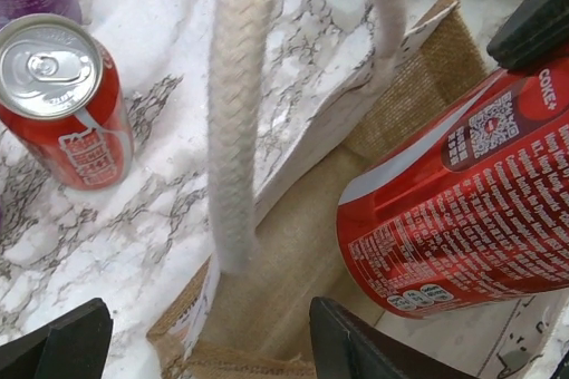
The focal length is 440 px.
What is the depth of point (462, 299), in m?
0.143
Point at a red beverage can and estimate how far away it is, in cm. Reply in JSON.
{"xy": [468, 216], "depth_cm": 11.9}
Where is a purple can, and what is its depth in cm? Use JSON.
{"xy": [1, 1], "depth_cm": 25.7}
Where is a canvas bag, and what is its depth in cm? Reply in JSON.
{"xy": [234, 331], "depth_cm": 31.6}
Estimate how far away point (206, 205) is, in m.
0.326
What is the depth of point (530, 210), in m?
0.105
